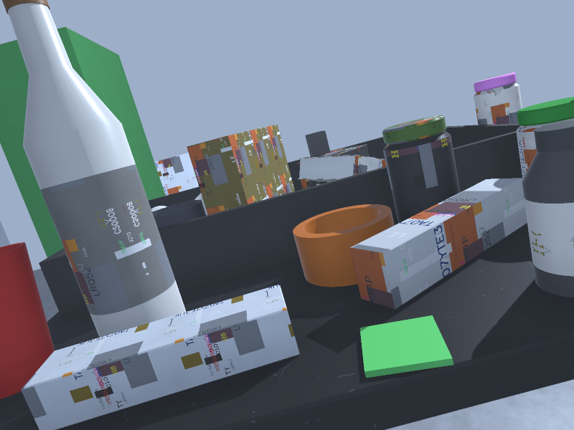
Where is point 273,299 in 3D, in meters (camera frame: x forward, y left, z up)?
(0.283, 0.010, -0.060)

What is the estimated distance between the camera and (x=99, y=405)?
0.260 meters

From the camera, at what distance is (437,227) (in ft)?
1.039

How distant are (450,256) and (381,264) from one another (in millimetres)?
74

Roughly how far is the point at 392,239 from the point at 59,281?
14.41 inches

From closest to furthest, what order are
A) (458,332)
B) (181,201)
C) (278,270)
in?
(458,332) → (278,270) → (181,201)

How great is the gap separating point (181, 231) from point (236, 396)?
239 mm

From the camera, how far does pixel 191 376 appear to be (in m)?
0.264

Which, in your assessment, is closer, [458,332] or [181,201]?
[458,332]

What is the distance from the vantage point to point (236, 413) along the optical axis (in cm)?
23.0

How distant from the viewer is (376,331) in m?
0.267

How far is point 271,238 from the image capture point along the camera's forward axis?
18.00 inches

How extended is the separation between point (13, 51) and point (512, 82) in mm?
1780

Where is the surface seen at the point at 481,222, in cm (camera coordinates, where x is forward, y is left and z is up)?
(34.8, -16.8, -0.7)

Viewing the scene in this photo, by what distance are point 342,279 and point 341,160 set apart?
0.718 feet

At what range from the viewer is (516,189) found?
375mm

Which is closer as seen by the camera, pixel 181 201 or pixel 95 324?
pixel 95 324

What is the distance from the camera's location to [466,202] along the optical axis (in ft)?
1.151

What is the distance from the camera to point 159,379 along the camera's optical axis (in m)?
0.262

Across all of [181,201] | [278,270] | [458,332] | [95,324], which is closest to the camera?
[458,332]

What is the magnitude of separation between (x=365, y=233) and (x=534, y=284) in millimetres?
129

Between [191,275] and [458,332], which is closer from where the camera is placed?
[458,332]

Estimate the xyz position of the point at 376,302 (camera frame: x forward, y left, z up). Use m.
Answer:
(0.311, -0.069, -0.068)
